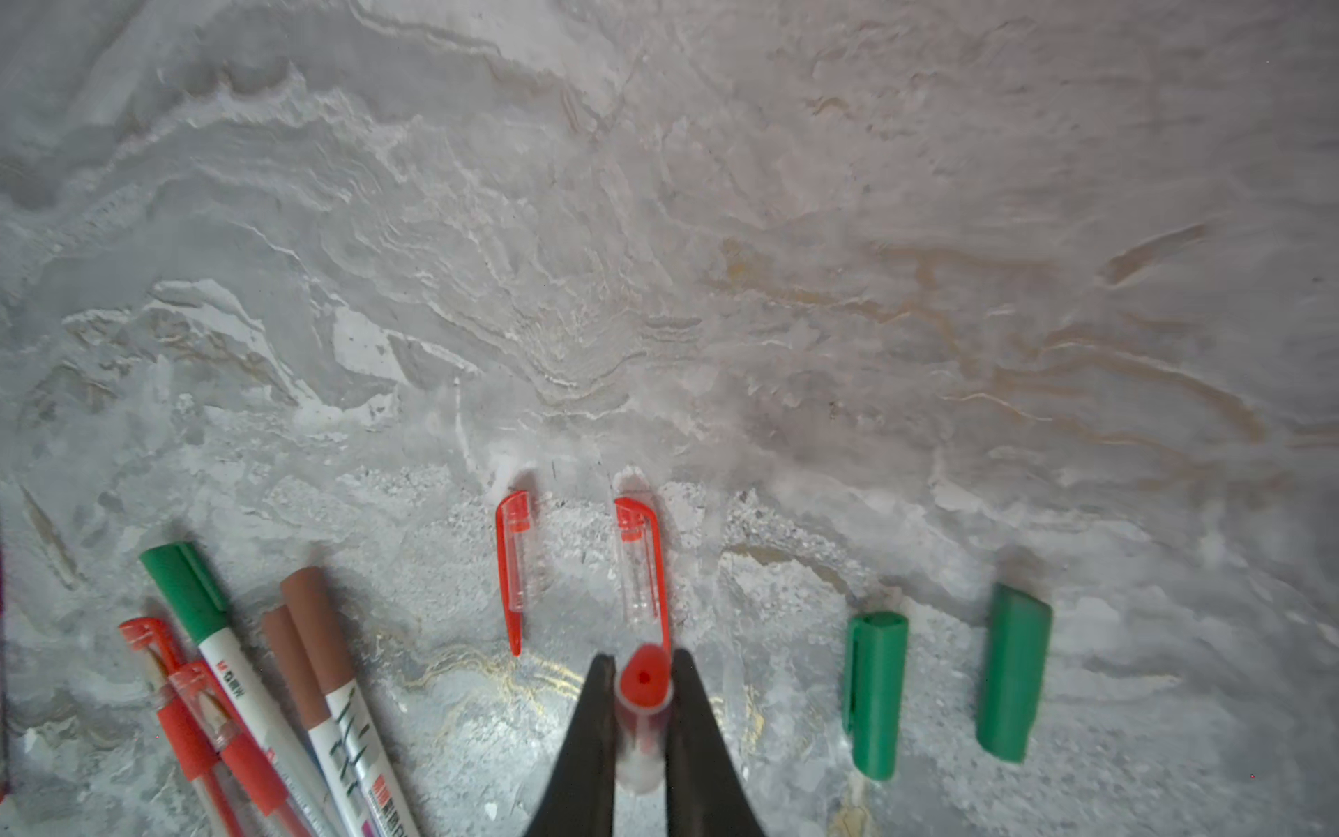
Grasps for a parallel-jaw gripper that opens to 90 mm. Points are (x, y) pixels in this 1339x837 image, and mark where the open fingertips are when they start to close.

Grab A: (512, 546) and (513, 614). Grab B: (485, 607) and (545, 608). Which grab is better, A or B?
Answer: B

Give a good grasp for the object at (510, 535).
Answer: [[464, 574], [562, 580]]

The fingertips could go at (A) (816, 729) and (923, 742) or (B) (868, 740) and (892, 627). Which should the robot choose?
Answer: A

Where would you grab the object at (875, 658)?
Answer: [[859, 527], [875, 836]]

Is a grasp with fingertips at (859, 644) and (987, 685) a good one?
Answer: No

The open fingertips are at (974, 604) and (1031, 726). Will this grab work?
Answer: No

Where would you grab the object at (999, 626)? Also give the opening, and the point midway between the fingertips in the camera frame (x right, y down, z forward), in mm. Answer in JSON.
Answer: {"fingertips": [[935, 652], [1075, 678]], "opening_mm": 34, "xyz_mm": [100, 65, 127]}

